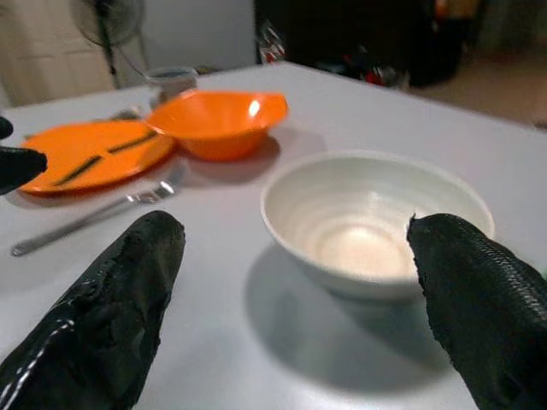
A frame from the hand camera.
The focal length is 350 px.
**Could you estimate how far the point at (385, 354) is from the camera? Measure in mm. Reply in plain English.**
Relative to the camera, the point at (385, 354) sits at a depth of 219 mm.

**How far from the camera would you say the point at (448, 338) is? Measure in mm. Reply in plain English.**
In camera coordinates, the point at (448, 338) has a depth of 80 mm.

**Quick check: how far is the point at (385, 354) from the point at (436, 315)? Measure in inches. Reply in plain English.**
Measured in 3D, the distance from the point at (385, 354) to the point at (436, 315) is 6.1 in.

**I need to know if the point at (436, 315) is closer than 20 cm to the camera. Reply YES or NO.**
YES.

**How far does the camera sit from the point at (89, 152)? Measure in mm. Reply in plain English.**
In camera coordinates, the point at (89, 152) has a depth of 484 mm.

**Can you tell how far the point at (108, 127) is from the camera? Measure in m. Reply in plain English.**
The distance from the camera to the point at (108, 127) is 0.540 m.

